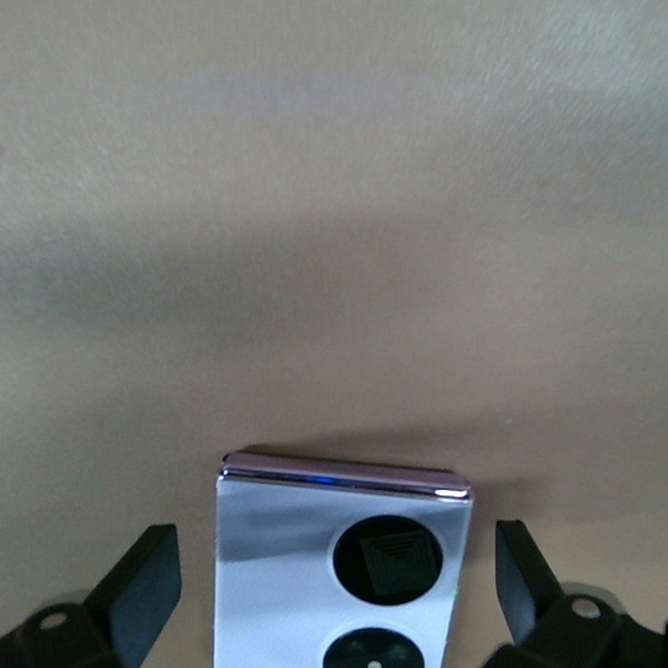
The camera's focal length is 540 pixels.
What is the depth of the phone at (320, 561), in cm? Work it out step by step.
Physical size: about 7.0 cm
Endpoints: (216, 559), (460, 564)
Apparent size = sqrt((460 - 216)^2 + (564 - 559)^2) = 244 px
Depth = focal length * physical size / apparent size = 540 * 7.0 / 244 = 15.5 cm
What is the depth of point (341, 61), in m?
0.131
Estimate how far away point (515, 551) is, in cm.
12.9
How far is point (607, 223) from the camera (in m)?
0.141
